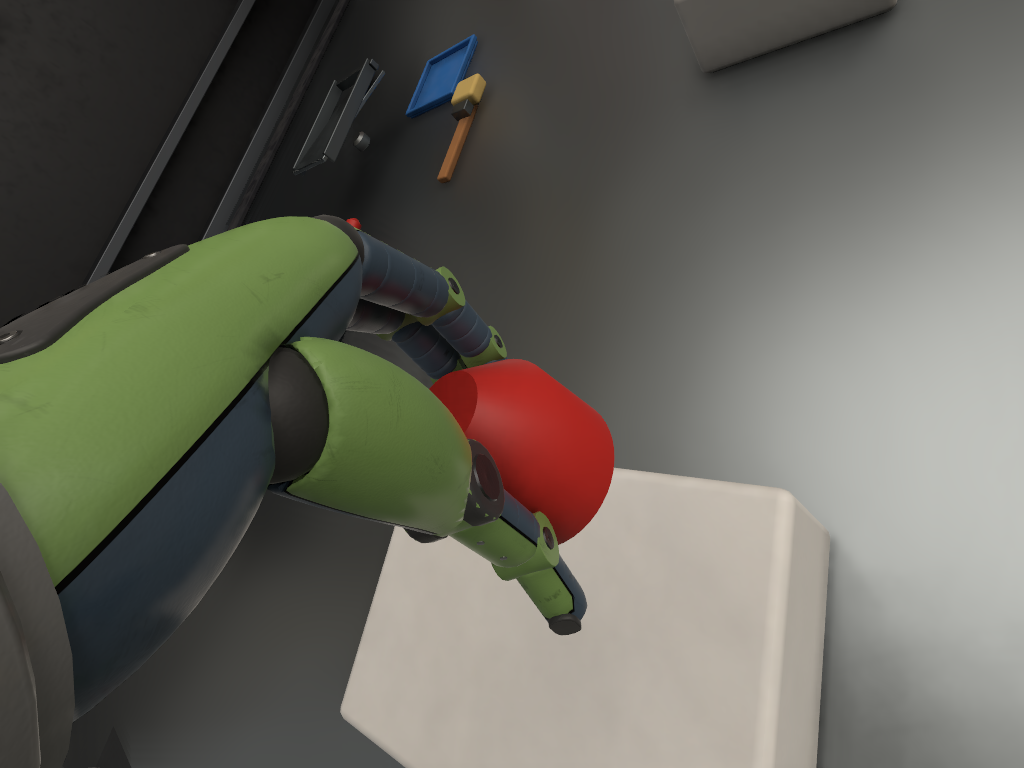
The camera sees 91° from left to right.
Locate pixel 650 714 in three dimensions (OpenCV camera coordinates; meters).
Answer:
(0.071, 0.169, 0.256)

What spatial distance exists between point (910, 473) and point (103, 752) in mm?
1224

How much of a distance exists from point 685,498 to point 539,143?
61.2cm

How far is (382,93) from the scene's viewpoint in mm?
1209

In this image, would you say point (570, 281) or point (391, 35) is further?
point (391, 35)

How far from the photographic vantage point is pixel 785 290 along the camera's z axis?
42.9 cm

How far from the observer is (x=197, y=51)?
1.609m

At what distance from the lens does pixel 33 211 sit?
1351 millimetres

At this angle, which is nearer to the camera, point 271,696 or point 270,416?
point 270,416

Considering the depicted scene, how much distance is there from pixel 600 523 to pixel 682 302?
0.265m

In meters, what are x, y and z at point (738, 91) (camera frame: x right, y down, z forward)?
(0.244, -0.315, 0.541)

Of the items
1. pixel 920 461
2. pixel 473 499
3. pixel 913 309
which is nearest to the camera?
pixel 473 499

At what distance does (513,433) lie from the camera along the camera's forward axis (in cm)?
15.0

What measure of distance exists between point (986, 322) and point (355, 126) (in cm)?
128.9

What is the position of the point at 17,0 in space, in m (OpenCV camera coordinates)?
(-1.283, -0.995, 1.305)

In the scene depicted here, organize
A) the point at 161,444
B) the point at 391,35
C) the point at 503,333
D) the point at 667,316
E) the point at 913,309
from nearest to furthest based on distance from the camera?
the point at 161,444
the point at 913,309
the point at 667,316
the point at 503,333
the point at 391,35

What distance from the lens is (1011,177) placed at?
0.359 meters

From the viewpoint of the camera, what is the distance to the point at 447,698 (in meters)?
0.332

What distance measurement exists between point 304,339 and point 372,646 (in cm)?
37.8

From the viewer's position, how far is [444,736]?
0.323 metres

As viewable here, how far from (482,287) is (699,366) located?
336 mm

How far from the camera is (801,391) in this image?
0.392 meters

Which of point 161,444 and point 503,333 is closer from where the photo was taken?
point 161,444
